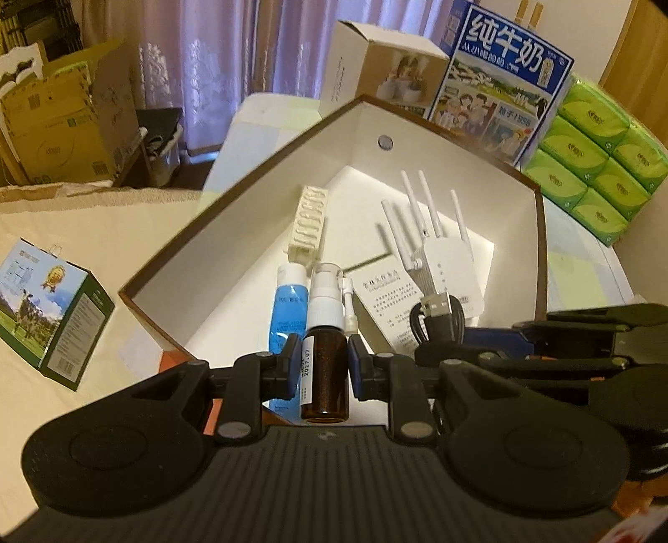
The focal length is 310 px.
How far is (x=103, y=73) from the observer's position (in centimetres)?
56.2

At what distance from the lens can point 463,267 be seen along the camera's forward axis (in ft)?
0.96

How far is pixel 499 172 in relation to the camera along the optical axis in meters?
0.32

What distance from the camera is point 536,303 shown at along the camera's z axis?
203mm

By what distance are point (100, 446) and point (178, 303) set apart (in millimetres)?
176

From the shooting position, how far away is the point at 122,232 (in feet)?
2.05

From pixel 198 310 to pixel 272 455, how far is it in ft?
0.70

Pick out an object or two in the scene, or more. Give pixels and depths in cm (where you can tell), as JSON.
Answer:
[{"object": "blue milk case", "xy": [501, 83], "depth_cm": 40.8}, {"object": "brown spray bottle", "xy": [325, 367], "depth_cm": 13.1}, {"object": "green milk carton box", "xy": [54, 309]}, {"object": "printed leaflet", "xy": [386, 300], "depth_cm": 26.8}, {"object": "cream tabletop", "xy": [96, 225], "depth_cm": 62.3}, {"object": "blue tube", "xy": [286, 309], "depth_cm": 26.4}]

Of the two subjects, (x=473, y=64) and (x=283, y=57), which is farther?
(x=283, y=57)

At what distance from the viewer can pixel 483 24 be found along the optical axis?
0.33 m

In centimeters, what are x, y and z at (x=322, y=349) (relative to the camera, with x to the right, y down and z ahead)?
(-0.2, 3.9, 13.7)

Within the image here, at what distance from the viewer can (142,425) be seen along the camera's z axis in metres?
0.05

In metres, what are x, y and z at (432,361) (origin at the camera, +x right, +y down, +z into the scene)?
(0.056, 0.052, 0.152)

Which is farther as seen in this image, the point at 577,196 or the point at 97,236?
the point at 97,236

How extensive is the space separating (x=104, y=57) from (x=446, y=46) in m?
0.83

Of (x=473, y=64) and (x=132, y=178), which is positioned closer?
(x=473, y=64)

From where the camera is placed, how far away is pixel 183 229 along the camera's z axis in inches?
7.15

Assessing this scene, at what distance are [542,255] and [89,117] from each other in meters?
1.00
